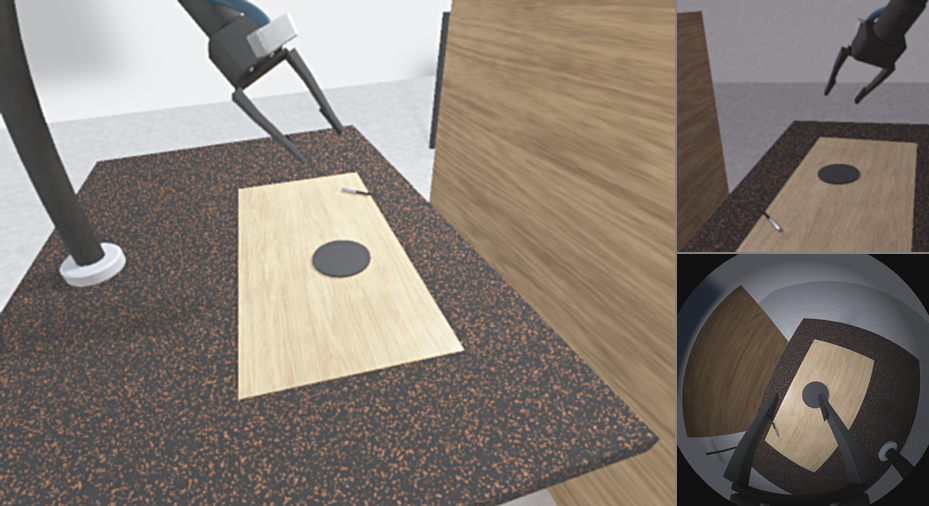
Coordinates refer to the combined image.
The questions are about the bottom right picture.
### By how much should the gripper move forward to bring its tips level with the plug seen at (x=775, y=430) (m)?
about 0.090 meters

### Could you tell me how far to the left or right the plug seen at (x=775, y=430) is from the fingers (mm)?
left: 104 millimeters

